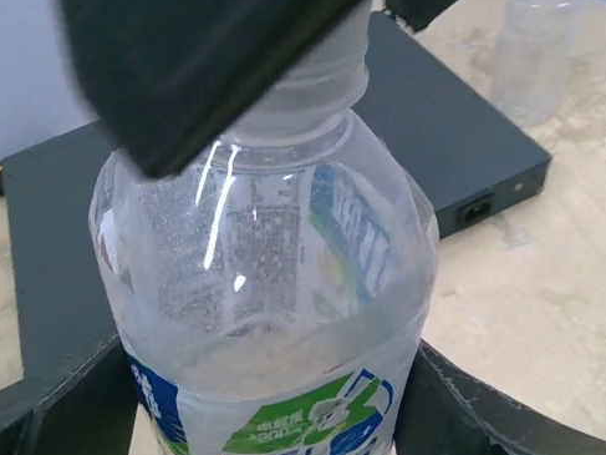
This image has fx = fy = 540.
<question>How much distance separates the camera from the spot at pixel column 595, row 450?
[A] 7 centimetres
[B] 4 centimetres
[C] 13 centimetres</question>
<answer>A</answer>
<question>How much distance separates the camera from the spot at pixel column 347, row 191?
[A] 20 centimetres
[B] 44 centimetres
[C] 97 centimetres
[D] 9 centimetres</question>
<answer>D</answer>
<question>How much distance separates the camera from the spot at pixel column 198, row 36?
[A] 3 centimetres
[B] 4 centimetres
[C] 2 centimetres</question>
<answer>B</answer>
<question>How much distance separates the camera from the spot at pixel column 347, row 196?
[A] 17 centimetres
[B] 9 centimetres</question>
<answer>B</answer>
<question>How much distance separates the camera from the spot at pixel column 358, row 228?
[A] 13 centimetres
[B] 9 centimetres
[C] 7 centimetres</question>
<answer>B</answer>
